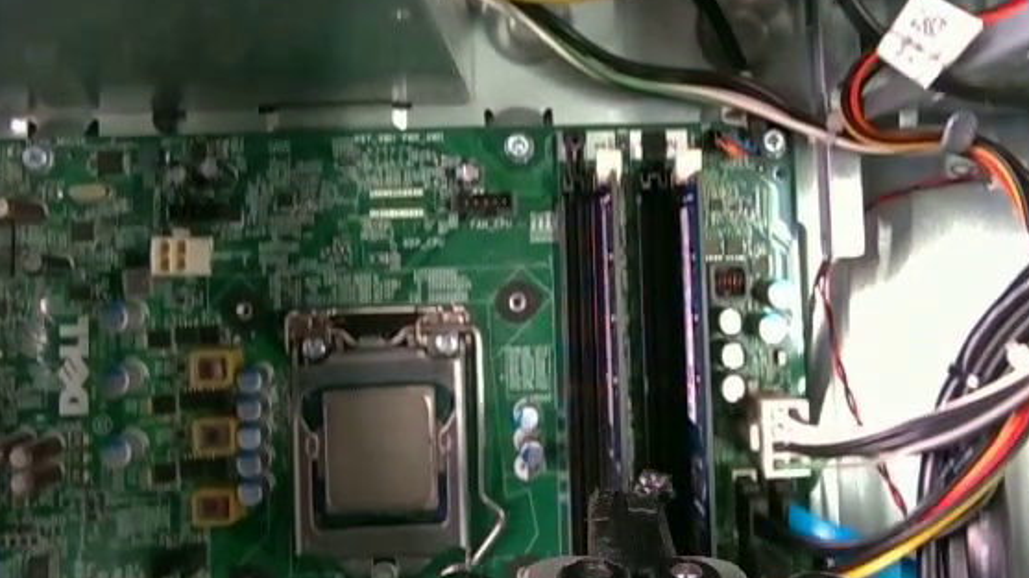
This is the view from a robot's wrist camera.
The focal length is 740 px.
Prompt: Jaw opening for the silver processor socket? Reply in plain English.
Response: In reality, the silver processor socket is 3.0cm wide.

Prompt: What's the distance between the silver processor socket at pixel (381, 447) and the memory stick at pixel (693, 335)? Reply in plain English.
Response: The silver processor socket and the memory stick are 8.8cm apart.

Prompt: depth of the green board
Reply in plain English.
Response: The distance from the camera to the green board comes out to 20.3cm.

